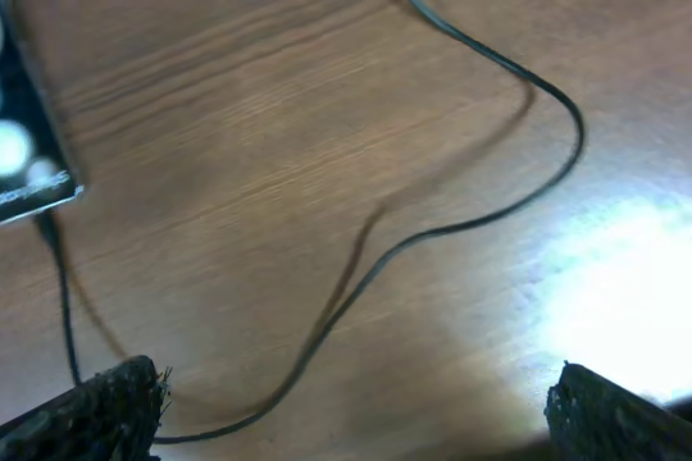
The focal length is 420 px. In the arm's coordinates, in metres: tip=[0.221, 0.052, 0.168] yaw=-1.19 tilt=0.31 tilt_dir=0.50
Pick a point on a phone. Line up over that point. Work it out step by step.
Phone: pixel (9, 146)
Where the gripper would land: (372, 249)
Gap right in the image ≈ -0.237 m
Gap up in the image ≈ 0.066 m
Image right, in the arm's axes = (cos(yaw), sin(yaw)) = (cos(-1.19), sin(-1.19)) = (0.372, -0.928)
Image up, in the arm's axes = (-sin(yaw), cos(yaw)) = (0.928, 0.372)
Move = gap right × image right + gap up × image up = -0.237 × (0.372, -0.928) + 0.066 × (0.928, 0.372) = (-0.027, 0.244) m
Target = tip + move = (0.221, 0.052) + (-0.027, 0.244) = (0.194, 0.296) m
Distance to move = √((-0.027)² + 0.244²) = 0.245 m
Lined up before moving (within 0.02 m)? 0.245 ≥ 0.02, so no
